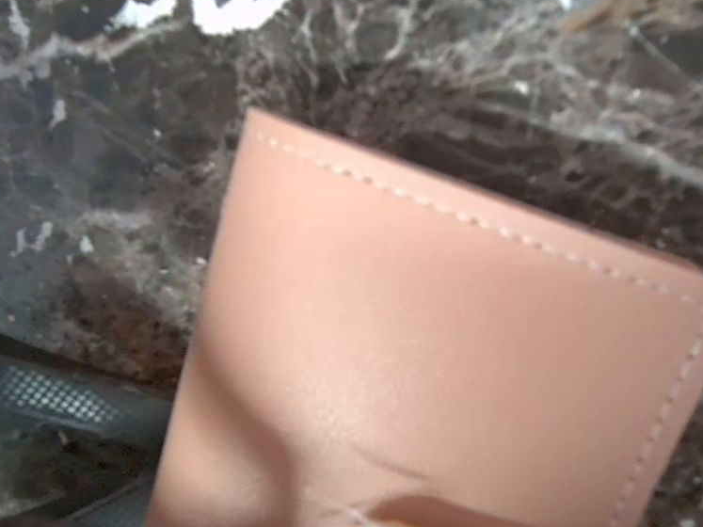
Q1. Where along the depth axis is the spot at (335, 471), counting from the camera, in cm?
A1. Maybe 9.3 cm.

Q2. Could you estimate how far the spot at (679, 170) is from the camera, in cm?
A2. Depth: 9.1 cm.

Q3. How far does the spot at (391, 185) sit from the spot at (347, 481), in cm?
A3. Looks like 4.1 cm.

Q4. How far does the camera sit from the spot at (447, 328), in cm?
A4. 8.7 cm or so.

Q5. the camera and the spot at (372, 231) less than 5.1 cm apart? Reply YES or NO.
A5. NO

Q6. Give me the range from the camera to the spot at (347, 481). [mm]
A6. Roughly 92 mm.

